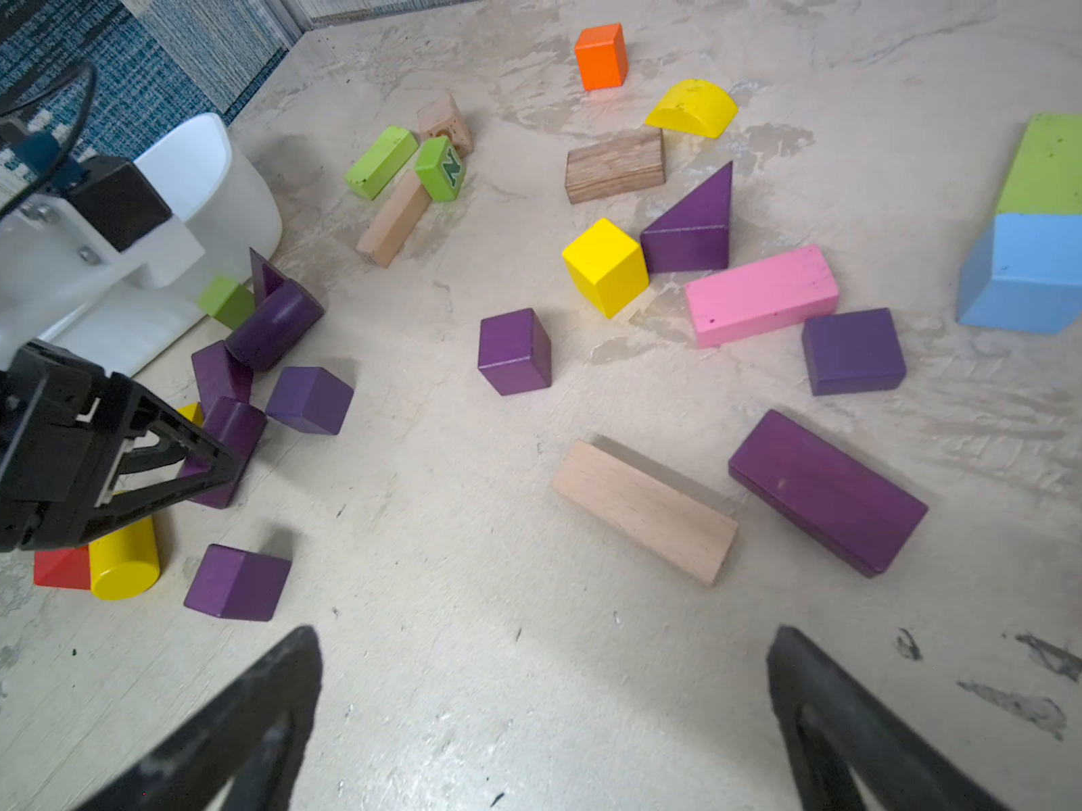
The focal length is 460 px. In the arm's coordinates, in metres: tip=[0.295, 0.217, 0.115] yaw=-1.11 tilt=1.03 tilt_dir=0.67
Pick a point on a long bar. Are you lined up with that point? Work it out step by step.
Long bar: at (824, 491)
Spot straight below the gripper: (633, 674)
Error right in the picture ≈ 0.079 m
Error up in the picture ≈ 0.055 m
Picture right, in the arm's axes = (cos(yaw), sin(yaw)) = (cos(-1.11), sin(-1.11)) = (0.445, -0.896)
Picture up, in the arm's axes = (-sin(yaw), cos(yaw)) = (0.896, 0.445)
Move = error right × picture right + error up × picture up = 0.079 × (0.445, -0.896) + 0.055 × (0.896, 0.445) = (0.084, -0.046) m
Target = tip + move = (0.295, 0.217) + (0.084, -0.046) = (0.379, 0.171) m
Distance to move = √(0.084² + (-0.046)²) = 0.096 m
Lined up (within 0.02 m)? 0.096 ≥ 0.02, so no
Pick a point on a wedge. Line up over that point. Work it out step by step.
Wedge: at (691, 226)
Spot straight below the gripper: (633, 674)
Error right in the picture ≈ 0.050 m
Error up in the picture ≈ 0.176 m
Picture right, in the arm's axes = (cos(yaw), sin(yaw)) = (cos(-1.11), sin(-1.11)) = (0.445, -0.896)
Picture up, in the arm's axes = (-sin(yaw), cos(yaw)) = (0.896, 0.445)
Move = error right × picture right + error up × picture up = 0.050 × (0.445, -0.896) + 0.176 × (0.896, 0.445) = (0.180, 0.034) m
Target = tip + move = (0.295, 0.217) + (0.180, 0.034) = (0.475, 0.251) m
Distance to move = √(0.180² + 0.034²) = 0.183 m
Already lined up (within 0.02 m)? 0.183 ≥ 0.02, so no
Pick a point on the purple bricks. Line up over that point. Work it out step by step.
Purple bricks: at (514, 352)
Spot straight below the gripper: (633, 674)
Error right in the picture ≈ -0.040 m
Error up in the picture ≈ 0.128 m
Picture right, in the arm's axes = (cos(yaw), sin(yaw)) = (cos(-1.11), sin(-1.11)) = (0.445, -0.896)
Picture up, in the arm's axes = (-sin(yaw), cos(yaw)) = (0.896, 0.445)
Move = error right × picture right + error up × picture up = -0.040 × (0.445, -0.896) + 0.128 × (0.896, 0.445) = (0.097, 0.093) m
Target = tip + move = (0.295, 0.217) + (0.097, 0.093) = (0.392, 0.310) m
Distance to move = √(0.097² + 0.093²) = 0.134 m
Already lined up (within 0.02 m)? 0.134 ≥ 0.02, so no
